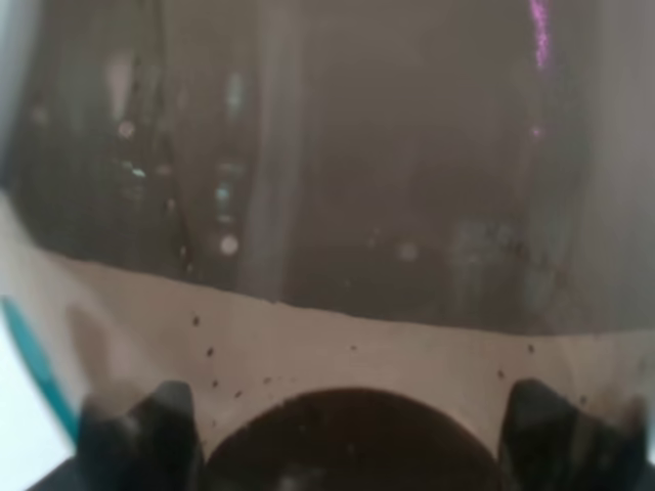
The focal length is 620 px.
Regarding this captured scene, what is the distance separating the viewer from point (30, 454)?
0.271 metres

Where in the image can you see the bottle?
[338,153]
